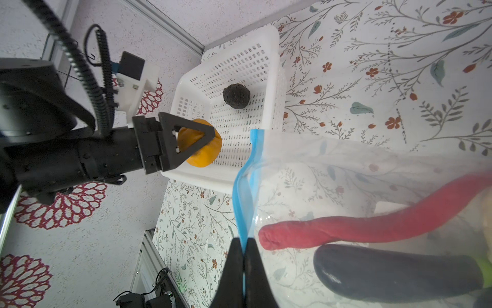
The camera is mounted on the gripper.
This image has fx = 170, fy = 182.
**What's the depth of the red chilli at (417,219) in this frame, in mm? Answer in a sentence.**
In camera coordinates, the red chilli at (417,219) has a depth of 171 millimeters.

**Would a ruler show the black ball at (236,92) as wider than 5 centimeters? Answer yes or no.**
yes

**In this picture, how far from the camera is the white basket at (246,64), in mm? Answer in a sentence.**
Looking through the camera, the white basket at (246,64) is about 365 millimeters away.

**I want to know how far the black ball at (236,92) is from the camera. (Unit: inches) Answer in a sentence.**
From the lens, the black ball at (236,92) is about 15.1 inches away.

